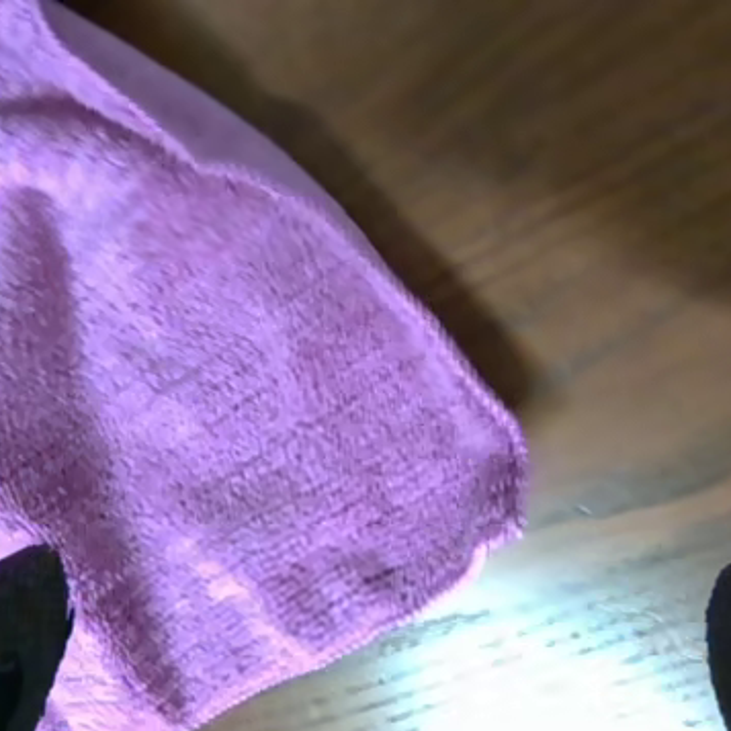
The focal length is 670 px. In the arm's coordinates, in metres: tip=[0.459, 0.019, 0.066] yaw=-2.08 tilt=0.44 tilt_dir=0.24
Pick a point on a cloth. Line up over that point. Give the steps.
Cloth: at (93, 351)
Spot straight below the gripper: (471, 485)
Gap right in the image ≈ -0.108 m
Gap up in the image ≈ 0.029 m
Image right, in the arm's axes = (cos(yaw), sin(yaw)) = (cos(-2.08), sin(-2.08)) = (-0.487, -0.873)
Image up, in the arm's axes = (-sin(yaw), cos(yaw)) = (0.873, -0.487)
Move = gap right × image right + gap up × image up = -0.108 × (-0.487, -0.873) + 0.029 × (0.873, -0.487) = (0.078, 0.080) m
Goal = tip + move = (0.459, 0.019) + (0.078, 0.080) = (0.537, 0.099) m
Distance to move = √(0.078² + 0.080²) = 0.112 m
Lined up already (within 0.02 m)? 0.112 ≥ 0.02, so no
